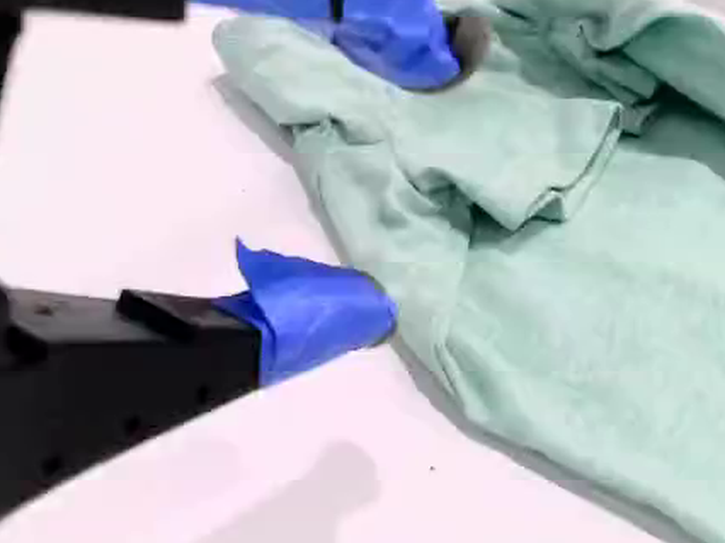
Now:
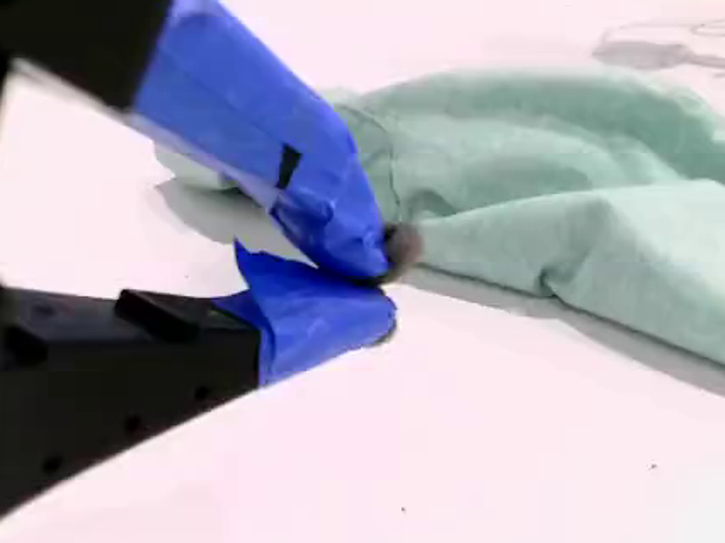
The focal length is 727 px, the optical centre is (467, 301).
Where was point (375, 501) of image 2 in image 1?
[396, 459]
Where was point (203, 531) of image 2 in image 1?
[225, 467]
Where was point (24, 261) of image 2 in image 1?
[74, 157]
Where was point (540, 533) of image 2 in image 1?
[557, 517]
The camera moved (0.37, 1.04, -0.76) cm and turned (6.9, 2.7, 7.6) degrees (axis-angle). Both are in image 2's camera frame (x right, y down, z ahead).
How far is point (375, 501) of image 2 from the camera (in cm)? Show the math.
Match in image 1: (396, 459)
Lens distortion: too large to triangulate
Depth by eye ≈ 15.3 cm
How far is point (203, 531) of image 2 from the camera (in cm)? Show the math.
Match in image 1: (225, 467)
Lens distortion: too large to triangulate
Depth by eye ≈ 14.9 cm
